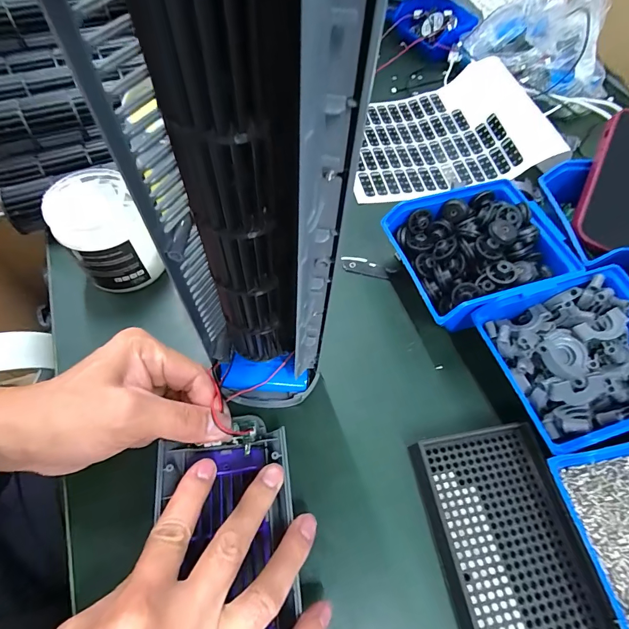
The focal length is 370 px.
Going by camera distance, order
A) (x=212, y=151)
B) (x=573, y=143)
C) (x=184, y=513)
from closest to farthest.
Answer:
(x=212, y=151) < (x=184, y=513) < (x=573, y=143)

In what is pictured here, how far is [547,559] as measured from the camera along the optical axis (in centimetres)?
24.7

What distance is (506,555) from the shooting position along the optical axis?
0.808ft

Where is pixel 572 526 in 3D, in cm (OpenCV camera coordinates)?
(17.3, 14.2, 24.9)

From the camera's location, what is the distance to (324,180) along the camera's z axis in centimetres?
13.8

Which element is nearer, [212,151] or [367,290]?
[212,151]

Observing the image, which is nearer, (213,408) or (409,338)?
(213,408)

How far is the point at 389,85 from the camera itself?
21.88 inches

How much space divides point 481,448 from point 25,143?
49.3 cm

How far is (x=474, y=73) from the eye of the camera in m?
0.503

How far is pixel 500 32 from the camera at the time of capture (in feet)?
1.699

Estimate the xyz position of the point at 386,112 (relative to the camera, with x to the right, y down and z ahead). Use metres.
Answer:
(0.100, -0.279, 0.516)

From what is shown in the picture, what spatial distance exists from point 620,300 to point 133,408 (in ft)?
1.203

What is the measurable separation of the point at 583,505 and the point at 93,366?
1.097 feet

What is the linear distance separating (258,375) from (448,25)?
1.960 ft

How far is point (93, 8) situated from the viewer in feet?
0.337

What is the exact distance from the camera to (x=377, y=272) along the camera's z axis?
1.225ft

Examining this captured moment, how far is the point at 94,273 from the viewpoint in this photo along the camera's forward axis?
12.53 inches

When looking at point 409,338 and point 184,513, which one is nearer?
point 184,513

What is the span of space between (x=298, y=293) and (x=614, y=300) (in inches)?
11.09

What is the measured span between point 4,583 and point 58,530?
1.78 inches

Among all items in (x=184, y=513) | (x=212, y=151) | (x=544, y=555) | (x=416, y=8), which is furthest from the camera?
(x=416, y=8)

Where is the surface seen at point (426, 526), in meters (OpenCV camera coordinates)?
(0.077, 0.147, 0.257)
